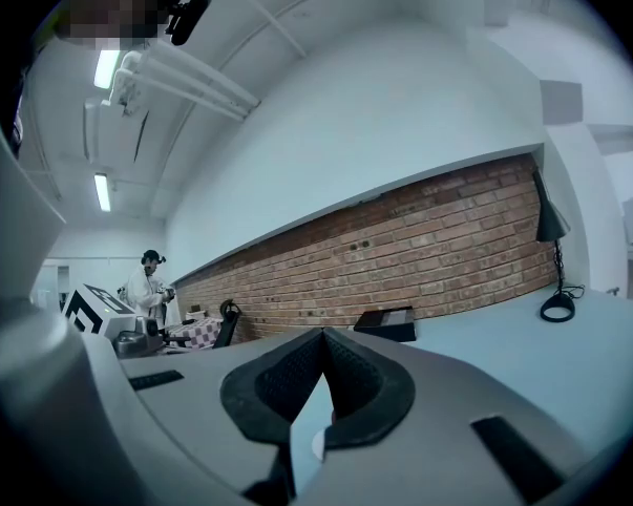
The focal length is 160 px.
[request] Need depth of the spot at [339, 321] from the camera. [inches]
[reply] roughly 35.8 in
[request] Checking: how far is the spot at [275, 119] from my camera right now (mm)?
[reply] roughly 1030 mm
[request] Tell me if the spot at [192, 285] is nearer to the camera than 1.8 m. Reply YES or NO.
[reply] NO
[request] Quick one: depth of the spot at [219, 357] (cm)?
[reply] roughly 5.8 cm
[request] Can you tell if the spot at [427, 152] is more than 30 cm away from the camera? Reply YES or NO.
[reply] YES
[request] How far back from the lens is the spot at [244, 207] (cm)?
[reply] roughly 118.9 cm
